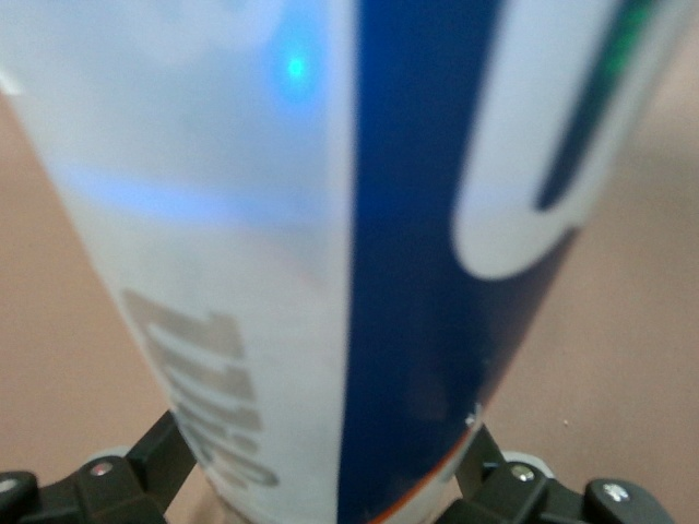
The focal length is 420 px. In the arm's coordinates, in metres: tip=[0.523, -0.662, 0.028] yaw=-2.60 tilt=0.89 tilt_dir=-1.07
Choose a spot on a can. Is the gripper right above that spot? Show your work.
Can: at (329, 201)
Spot straight below the gripper: (326, 426)
Gap right in the picture ≈ 0.000 m
Gap up in the picture ≈ 0.031 m
Picture right, in the arm's axes = (cos(yaw), sin(yaw)) = (cos(-2.60), sin(-2.60)) = (-0.857, -0.516)
Picture up, in the arm's axes = (-sin(yaw), cos(yaw)) = (0.516, -0.857)
Move = gap right × picture right + gap up × picture up = 0.000 × (-0.857, -0.516) + 0.031 × (0.516, -0.857) = (0.016, -0.027) m
Target = tip + move = (0.523, -0.662) + (0.016, -0.027) = (0.539, -0.689) m
Length of the move = √(0.016² + (-0.027)²) = 0.031 m
Lined up (within 0.02 m)? 0.031 ≥ 0.02, so no
